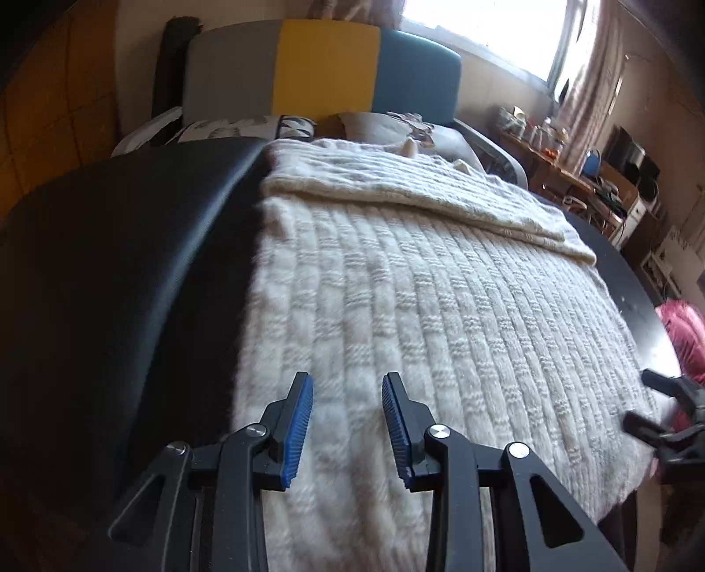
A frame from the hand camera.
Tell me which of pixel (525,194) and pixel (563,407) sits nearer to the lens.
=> pixel (563,407)
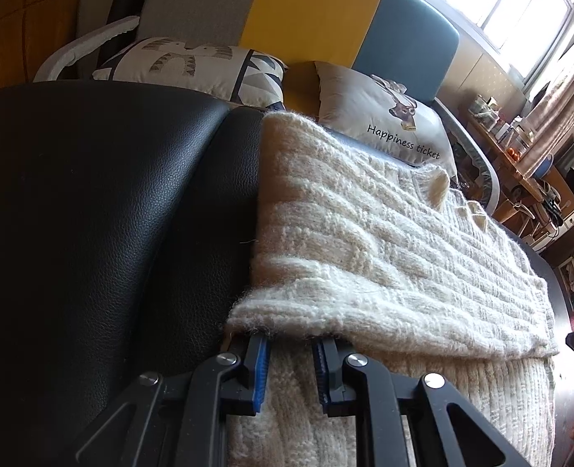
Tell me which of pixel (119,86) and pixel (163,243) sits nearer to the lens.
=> pixel (163,243)
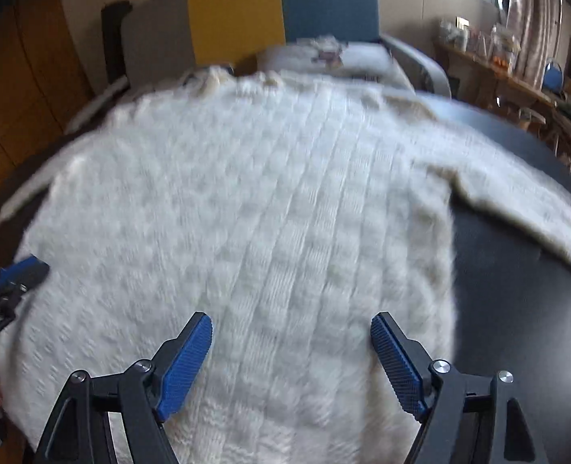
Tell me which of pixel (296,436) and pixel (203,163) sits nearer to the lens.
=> pixel (296,436)
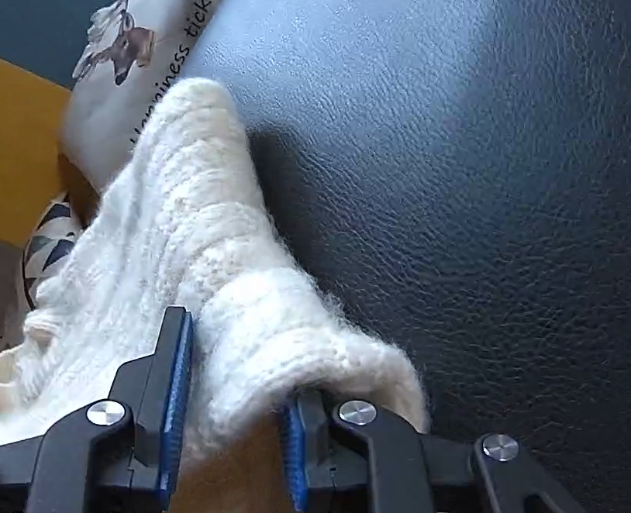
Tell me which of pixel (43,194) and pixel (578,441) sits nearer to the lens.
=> pixel (578,441)
